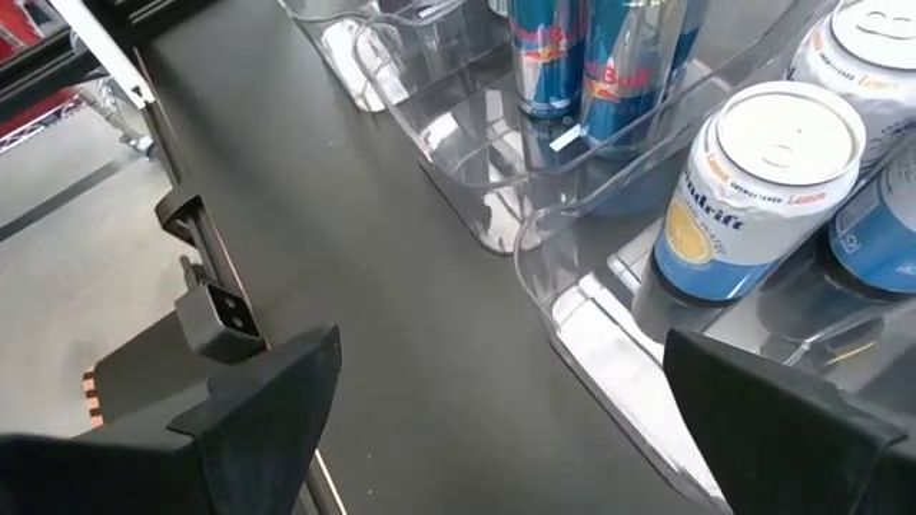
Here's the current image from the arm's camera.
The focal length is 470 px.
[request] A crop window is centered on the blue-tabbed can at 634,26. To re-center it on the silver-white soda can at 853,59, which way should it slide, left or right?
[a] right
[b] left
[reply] [a]
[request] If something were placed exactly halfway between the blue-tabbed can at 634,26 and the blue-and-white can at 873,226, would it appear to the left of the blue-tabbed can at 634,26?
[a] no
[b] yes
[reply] [a]
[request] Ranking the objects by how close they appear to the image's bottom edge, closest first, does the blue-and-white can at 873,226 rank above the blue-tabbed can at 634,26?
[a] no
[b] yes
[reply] [b]
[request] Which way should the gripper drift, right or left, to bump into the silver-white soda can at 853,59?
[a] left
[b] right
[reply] [b]
